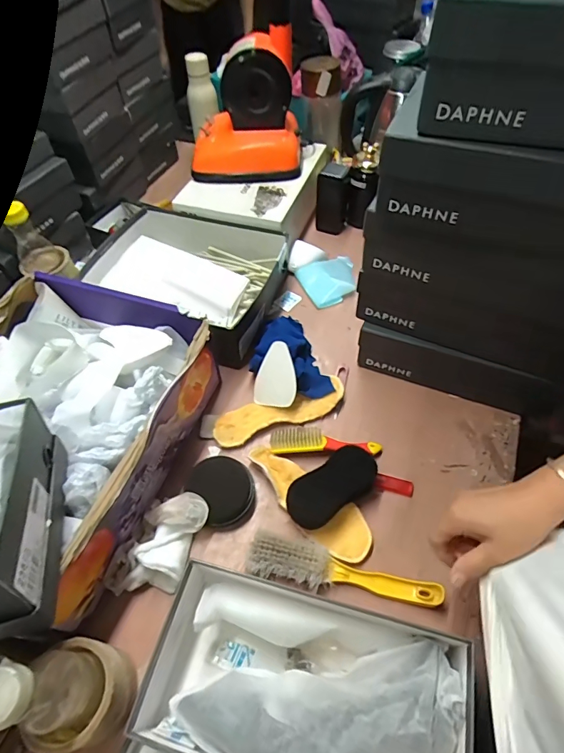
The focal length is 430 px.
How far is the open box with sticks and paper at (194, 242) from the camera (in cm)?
78.9
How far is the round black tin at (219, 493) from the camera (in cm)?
57.4
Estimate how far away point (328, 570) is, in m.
0.506
